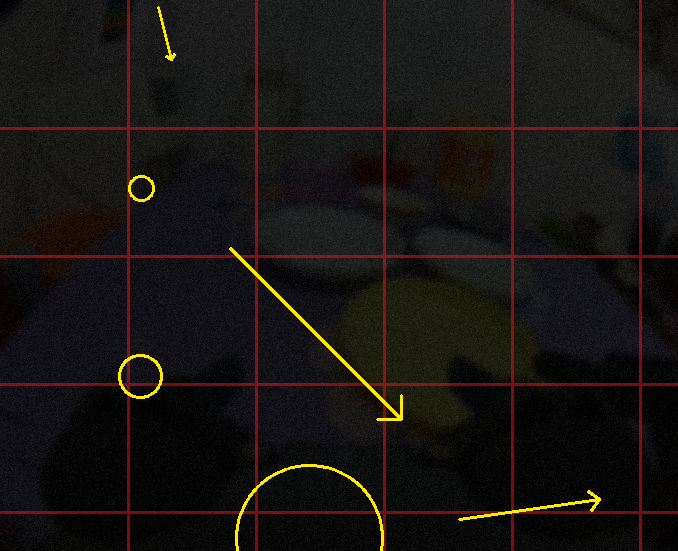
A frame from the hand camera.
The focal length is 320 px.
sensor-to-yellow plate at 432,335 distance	27.4 cm.
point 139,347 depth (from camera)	19.9 cm.
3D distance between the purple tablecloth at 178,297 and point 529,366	32.2 cm.
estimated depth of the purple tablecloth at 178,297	25.9 cm.
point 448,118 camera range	77.3 cm.
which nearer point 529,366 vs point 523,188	Point 529,366.
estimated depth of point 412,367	23.5 cm.
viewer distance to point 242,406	18.2 cm.
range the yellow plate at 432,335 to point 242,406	17.2 cm.
